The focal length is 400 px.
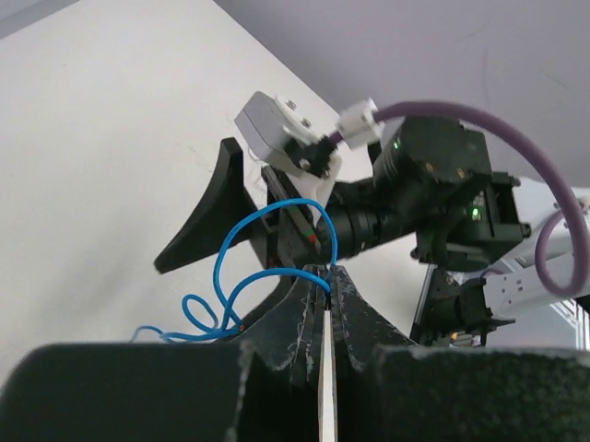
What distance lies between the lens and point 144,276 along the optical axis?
0.491 m

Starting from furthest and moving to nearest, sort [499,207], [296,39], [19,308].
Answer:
[296,39], [19,308], [499,207]

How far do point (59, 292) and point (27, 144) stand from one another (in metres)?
0.181

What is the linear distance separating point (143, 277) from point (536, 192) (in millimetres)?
431

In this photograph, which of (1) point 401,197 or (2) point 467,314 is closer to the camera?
(1) point 401,197

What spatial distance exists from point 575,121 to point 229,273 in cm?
63.5

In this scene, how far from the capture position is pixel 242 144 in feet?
2.109

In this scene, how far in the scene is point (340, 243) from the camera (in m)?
0.285

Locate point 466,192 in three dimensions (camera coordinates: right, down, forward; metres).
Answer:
(0.118, -0.019, 0.264)

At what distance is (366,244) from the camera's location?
0.981ft

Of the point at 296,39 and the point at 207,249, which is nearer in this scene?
the point at 207,249

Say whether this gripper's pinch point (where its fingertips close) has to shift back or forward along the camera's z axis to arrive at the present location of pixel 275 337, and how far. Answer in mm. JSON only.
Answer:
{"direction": "back", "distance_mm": 70}

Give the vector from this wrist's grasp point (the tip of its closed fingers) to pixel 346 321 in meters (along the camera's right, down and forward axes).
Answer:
(-0.001, 0.003, -0.061)

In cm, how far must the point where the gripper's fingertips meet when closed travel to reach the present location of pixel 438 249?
18.4

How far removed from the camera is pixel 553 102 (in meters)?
0.639

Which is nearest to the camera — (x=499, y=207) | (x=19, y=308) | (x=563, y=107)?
(x=499, y=207)

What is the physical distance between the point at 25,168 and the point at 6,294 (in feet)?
0.472

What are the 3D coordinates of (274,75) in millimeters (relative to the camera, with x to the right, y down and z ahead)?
(-37, -273, 749)

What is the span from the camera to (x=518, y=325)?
84.9cm

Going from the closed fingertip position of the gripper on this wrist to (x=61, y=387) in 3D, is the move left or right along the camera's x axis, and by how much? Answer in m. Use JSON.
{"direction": "left", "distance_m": 0.030}

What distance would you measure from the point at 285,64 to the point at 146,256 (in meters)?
0.508

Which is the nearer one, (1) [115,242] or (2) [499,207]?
(2) [499,207]

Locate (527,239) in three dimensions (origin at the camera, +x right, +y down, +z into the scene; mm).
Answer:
(190, 15, 305)

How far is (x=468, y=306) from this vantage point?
2.029 ft

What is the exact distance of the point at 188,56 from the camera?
0.662 meters

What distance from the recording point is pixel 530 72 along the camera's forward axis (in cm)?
62.1

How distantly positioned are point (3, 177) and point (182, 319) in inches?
9.83
